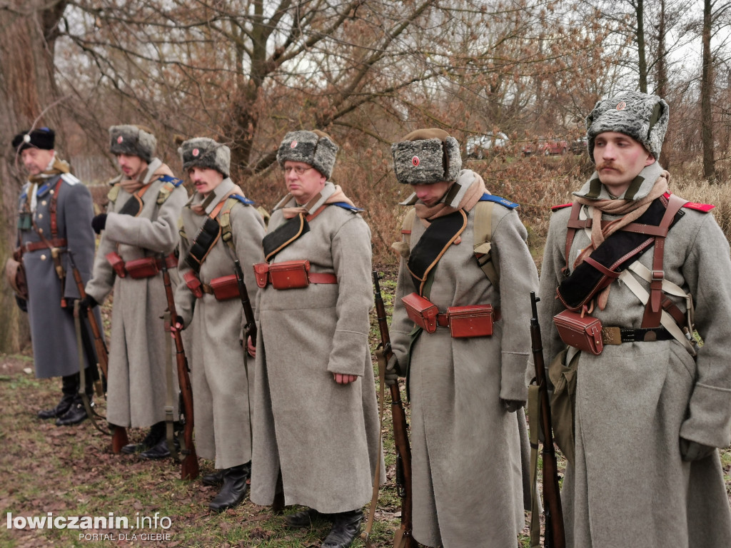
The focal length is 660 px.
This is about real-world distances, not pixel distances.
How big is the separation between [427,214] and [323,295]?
934 millimetres

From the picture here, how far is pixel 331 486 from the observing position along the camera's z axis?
13.0ft

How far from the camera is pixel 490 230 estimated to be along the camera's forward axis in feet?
10.6

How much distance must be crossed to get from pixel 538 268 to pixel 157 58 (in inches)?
237

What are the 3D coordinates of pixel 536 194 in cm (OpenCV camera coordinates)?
(188, -87, 729)

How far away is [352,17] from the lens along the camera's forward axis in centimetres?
733

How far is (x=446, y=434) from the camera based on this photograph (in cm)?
332

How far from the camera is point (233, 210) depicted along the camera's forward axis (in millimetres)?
4730

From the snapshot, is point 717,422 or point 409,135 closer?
point 717,422

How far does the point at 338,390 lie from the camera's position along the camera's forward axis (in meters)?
3.97

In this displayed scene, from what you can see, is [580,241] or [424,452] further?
[424,452]

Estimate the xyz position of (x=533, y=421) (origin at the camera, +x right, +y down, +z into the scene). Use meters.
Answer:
(0.75, 0.65, 2.95)

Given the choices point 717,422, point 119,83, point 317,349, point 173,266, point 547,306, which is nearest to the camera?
point 717,422

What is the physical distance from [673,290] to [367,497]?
228 cm

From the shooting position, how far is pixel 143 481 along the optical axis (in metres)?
5.24

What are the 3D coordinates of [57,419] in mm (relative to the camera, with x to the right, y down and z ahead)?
(-3097, 1468, 6672)

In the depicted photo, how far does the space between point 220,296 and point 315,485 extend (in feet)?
4.99

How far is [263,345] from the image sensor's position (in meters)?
4.20

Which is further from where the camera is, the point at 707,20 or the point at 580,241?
the point at 707,20

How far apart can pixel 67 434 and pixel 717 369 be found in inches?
229

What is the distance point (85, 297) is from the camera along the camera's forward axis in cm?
605

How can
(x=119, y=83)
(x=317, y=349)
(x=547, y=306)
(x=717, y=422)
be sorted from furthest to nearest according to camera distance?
(x=119, y=83)
(x=317, y=349)
(x=547, y=306)
(x=717, y=422)

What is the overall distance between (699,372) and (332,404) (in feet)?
6.83
